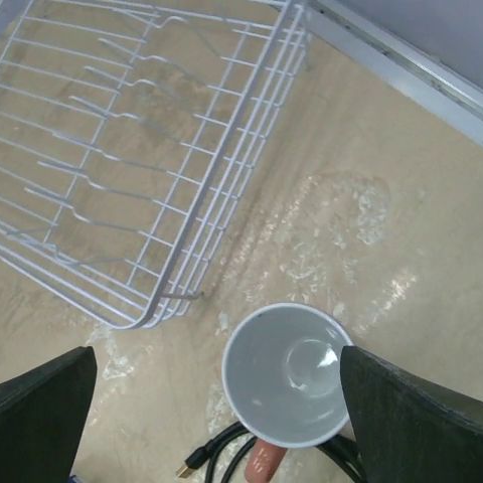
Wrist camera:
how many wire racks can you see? there is one wire rack.
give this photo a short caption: gripper over a white cup near a wire rack
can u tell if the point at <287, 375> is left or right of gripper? Right for the point at <287, 375>.
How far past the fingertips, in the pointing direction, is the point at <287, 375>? 10.2 centimetres or so.
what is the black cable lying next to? the black cable is next to the round white cup or bowl.
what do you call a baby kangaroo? a baby kangaroo is called a joey.
